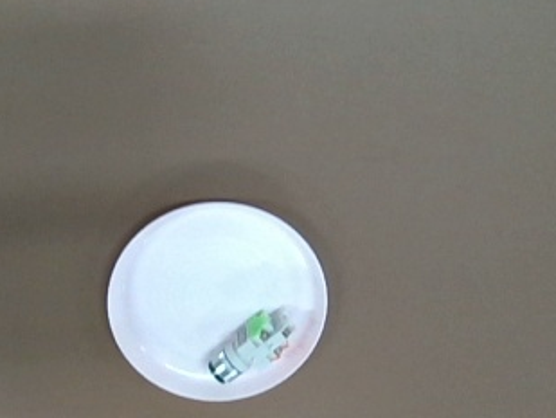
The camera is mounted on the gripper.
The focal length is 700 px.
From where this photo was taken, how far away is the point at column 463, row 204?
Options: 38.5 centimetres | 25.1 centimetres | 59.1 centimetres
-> 59.1 centimetres
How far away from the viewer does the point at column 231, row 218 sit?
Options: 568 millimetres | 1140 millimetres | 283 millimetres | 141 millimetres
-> 568 millimetres
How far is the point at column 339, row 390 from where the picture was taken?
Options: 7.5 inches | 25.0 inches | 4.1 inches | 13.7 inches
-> 25.0 inches
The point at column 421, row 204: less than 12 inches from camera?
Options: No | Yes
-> No
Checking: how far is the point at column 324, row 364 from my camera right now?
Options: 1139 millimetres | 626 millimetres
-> 626 millimetres
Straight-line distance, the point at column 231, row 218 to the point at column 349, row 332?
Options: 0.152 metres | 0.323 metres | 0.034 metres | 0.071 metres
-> 0.152 metres
